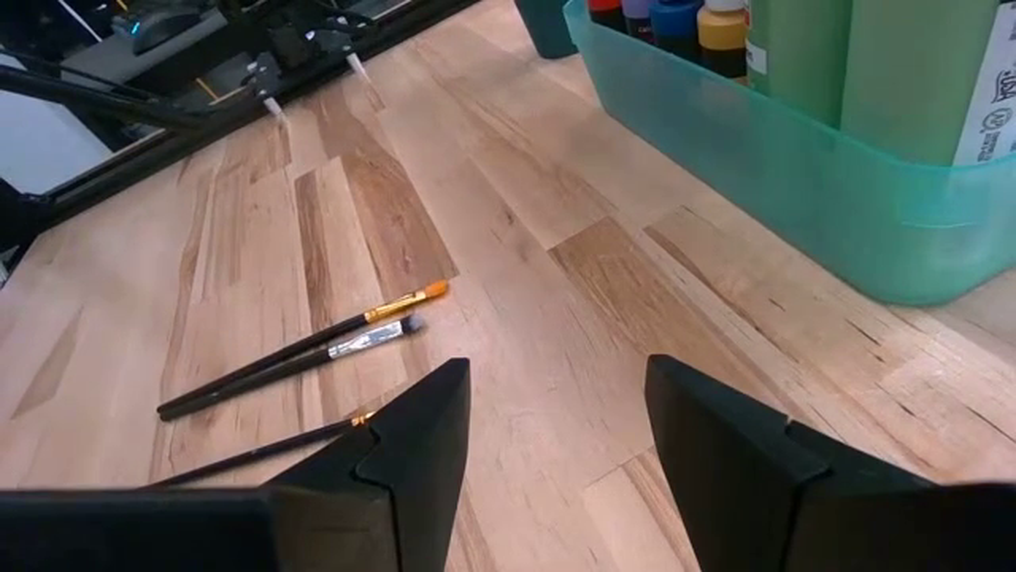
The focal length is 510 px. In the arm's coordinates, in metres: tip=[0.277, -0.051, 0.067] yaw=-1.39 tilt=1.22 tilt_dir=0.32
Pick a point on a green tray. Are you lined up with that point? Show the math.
Green tray: at (905, 224)
Spot straight below the gripper: (646, 524)
Error right in the picture: about 0.097 m
Error up in the picture: about 0.054 m
Picture right, in the arm's axes = (cos(yaw), sin(yaw)) = (cos(-1.39), sin(-1.39)) = (0.180, -0.984)
Picture up, in the arm's axes = (-sin(yaw), cos(yaw)) = (0.984, 0.180)
Move = error right * picture right + error up * picture up = 0.097 * (0.180, -0.984) + 0.054 * (0.984, 0.180) = (0.071, -0.086) m
New position = tip + move = (0.277, -0.051) + (0.071, -0.086) = (0.348, -0.137) m
Distance to move = sqrt(0.071^2 + (-0.086)^2) = 0.112 m
Lined up (within 0.02 m)? 0.112 >= 0.02, so no
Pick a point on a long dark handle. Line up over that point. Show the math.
Long dark handle: at (351, 324)
Spot straight below the gripper: (646, 524)
Error right in the picture: about -0.133 m
Error up in the picture: about 0.121 m
Picture right, in the arm's axes = (cos(yaw), sin(yaw)) = (cos(-1.39), sin(-1.39)) = (0.180, -0.984)
Picture up, in the arm's axes = (-sin(yaw), cos(yaw)) = (0.984, 0.180)
Move = error right * picture right + error up * picture up = -0.133 * (0.180, -0.984) + 0.121 * (0.984, 0.180) = (0.095, 0.153) m
New position = tip + move = (0.277, -0.051) + (0.095, 0.153) = (0.372, 0.102) m
Distance to move = sqrt(0.095^2 + 0.153^2) = 0.180 m
Already lined up (within 0.02 m)? 0.180 >= 0.02, so no
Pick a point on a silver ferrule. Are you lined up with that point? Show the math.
Silver ferrule: at (383, 334)
Spot straight below the gripper: (646, 524)
Error right in the picture: about -0.111 m
Error up in the picture: about 0.108 m
Picture right, in the arm's axes = (cos(yaw), sin(yaw)) = (cos(-1.39), sin(-1.39)) = (0.180, -0.984)
Picture up, in the arm's axes = (-sin(yaw), cos(yaw)) = (0.984, 0.180)
Move = error right * picture right + error up * picture up = -0.111 * (0.180, -0.984) + 0.108 * (0.984, 0.180) = (0.086, 0.129) m
New position = tip + move = (0.277, -0.051) + (0.086, 0.129) = (0.363, 0.078) m
Distance to move = sqrt(0.086^2 + 0.129^2) = 0.155 m
Lined up (within 0.02 m)? 0.155 >= 0.02, so no
